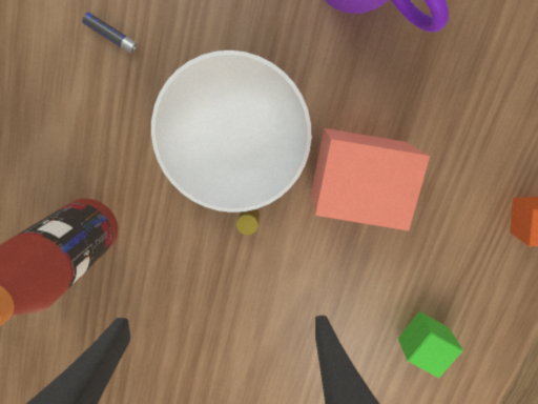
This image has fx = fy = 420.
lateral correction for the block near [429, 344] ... 15 centimetres to the right
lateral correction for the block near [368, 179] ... 8 centimetres to the right
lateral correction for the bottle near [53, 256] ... 14 centimetres to the left
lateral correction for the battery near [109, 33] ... 12 centimetres to the left
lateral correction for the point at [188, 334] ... 7 centimetres to the left
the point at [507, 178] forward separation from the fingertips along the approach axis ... 27 centimetres
